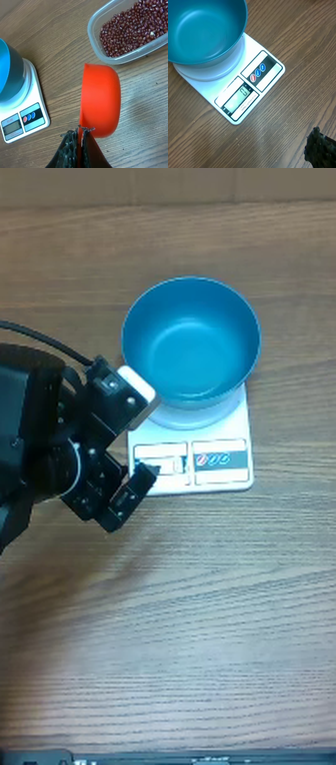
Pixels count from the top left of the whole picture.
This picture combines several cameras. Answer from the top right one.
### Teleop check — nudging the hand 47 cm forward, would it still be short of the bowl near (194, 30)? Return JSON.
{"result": false}

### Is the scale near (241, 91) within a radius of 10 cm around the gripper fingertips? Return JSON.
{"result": false}

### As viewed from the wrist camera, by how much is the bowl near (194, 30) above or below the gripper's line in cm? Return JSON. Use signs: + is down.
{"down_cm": -3.6}

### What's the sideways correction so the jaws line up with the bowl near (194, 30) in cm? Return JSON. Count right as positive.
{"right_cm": -8.3}

